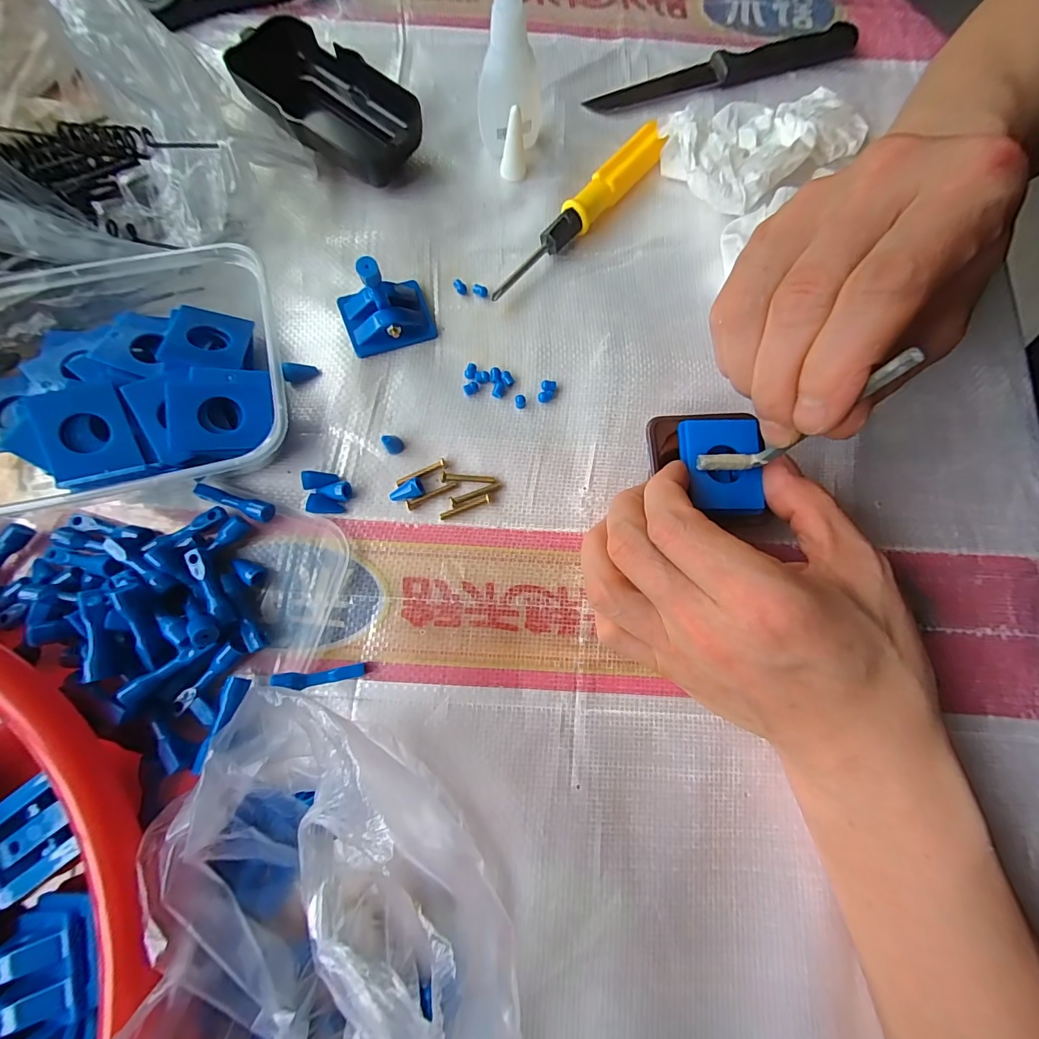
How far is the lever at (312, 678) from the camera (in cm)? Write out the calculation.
Edge pixels: (270, 684), (366, 671)
Real span ≈ 4.3 cm
Apparent span = sqrt((366 - 270)^2 + (684 - 671)^2) = 97 px
Focal length ≈ 440 px
Distance = focal length * real span / apparent span = 440 * 4.3 / 97 = 19.5 cm
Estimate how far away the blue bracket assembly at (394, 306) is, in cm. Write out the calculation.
Edge pixels: (363, 255), (398, 349)
Real span ≈ 4.9 cm
Apparent span = sqrt((398 - 363)^2 + (349 - 255)^2) = 100 px
Distance = focal length * real span / apparent span = 440 * 4.9 / 100 = 21.6 cm
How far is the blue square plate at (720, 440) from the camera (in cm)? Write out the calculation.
Edge pixels: (721, 418), (721, 513)
Real span ≈ 4.2 cm
Apparent span = 513 - 418 = 95 px
Distance = focal length * real span / apparent span = 440 * 4.2 / 95 = 19.5 cm
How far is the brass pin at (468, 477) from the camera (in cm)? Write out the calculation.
Edge pixels: (440, 476), (496, 479)
Real span ≈ 2.8 cm
Apparent span = sqrt((496 - 440)^2 + (479 - 476)^2) = 56 px
Distance = focal length * real span / apparent span = 440 * 2.8 / 56 = 22.0 cm
